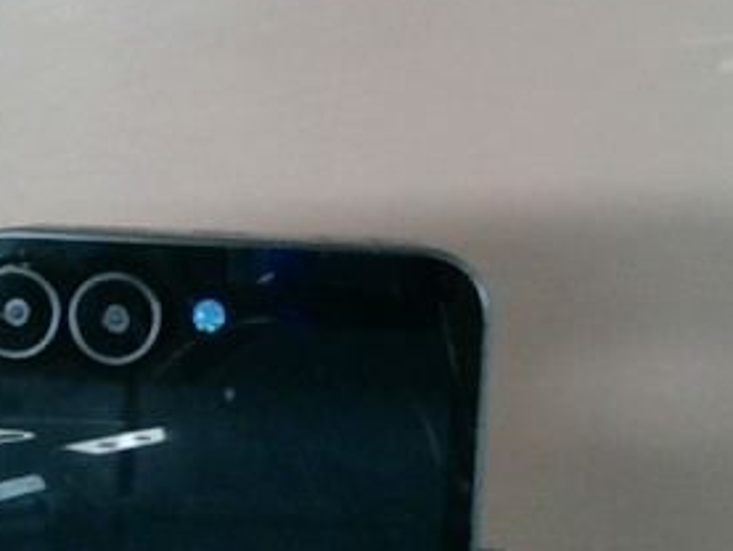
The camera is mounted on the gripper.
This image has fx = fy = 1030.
**Determine whether the spot at (41, 86) is positioned at a distance of less than 500 millimetres from the camera. Reply YES or NO.**
YES

**how far is it the spot at (334, 358) to the small square black phone at (205, 509)
A rough figure will do.**
Looks like 28 millimetres.

**So how far away from us is the small square black phone at (205, 509) in this picture? A rough figure will do.**
It's roughly 142 millimetres from the lens.

**What's farther from the viewpoint: the spot at (133, 33) or the spot at (334, 358)?**
the spot at (133, 33)

**Depth of the spot at (115, 9) from the viewer? A rough figure will do.**
Close to 220 millimetres.

